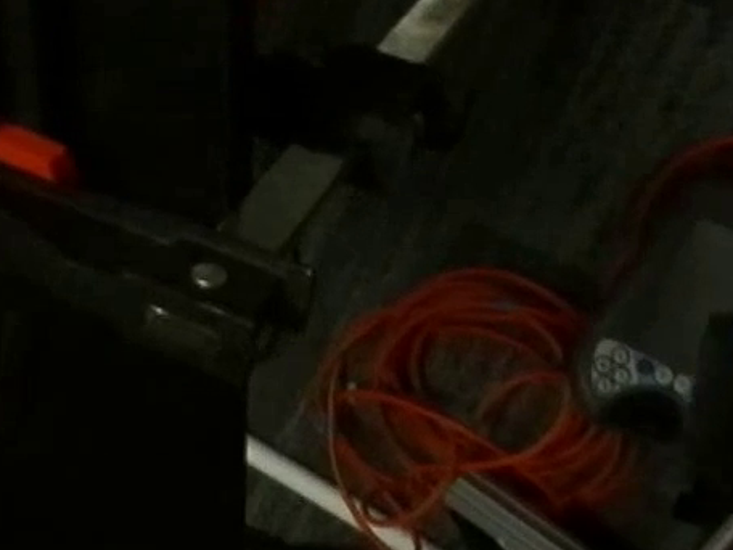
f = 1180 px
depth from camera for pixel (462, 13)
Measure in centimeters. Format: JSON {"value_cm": 40.2}
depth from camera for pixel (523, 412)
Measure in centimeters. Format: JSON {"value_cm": 130.1}
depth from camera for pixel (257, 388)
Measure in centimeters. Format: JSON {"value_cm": 147.0}
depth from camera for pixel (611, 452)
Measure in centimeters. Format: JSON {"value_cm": 125.2}
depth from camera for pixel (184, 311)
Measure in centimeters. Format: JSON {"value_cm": 25.3}
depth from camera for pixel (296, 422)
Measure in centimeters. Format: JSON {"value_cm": 148.1}
